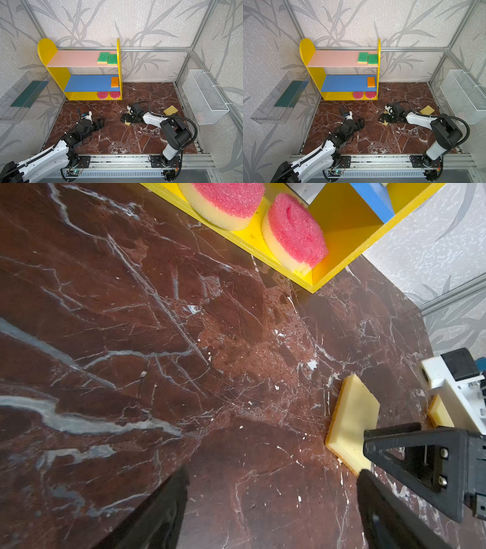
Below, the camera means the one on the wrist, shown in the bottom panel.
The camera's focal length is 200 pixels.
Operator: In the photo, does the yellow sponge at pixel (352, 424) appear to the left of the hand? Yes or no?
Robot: no
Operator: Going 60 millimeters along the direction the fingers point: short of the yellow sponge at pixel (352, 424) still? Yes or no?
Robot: yes
